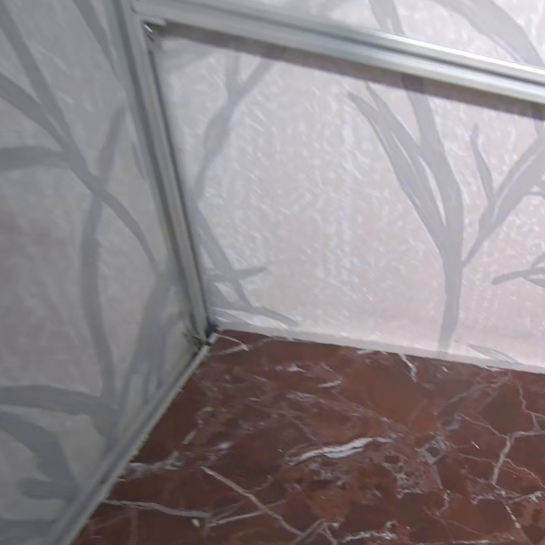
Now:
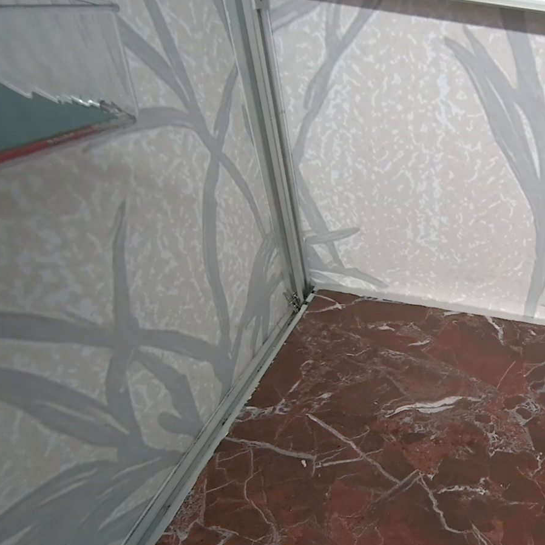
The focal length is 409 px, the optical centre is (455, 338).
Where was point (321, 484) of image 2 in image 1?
[215, 544]
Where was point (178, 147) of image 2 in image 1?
[49, 188]
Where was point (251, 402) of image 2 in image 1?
[137, 458]
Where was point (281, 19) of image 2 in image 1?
[176, 61]
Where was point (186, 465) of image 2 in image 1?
[54, 535]
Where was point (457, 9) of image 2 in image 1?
[359, 68]
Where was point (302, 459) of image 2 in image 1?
[194, 518]
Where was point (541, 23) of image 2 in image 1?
[438, 88]
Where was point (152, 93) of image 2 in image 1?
[16, 132]
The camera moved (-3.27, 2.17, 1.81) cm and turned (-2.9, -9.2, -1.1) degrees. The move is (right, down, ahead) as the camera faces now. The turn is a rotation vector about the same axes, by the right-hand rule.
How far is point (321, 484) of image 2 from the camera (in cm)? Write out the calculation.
Match in image 1: (215, 544)
Lens distortion: small, but non-square pixels can throw off triangulation
Depth: about 42.7 cm
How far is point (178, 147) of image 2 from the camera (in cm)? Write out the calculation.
Match in image 1: (49, 188)
Lens distortion: small, but non-square pixels can throw off triangulation
Depth: about 42.0 cm
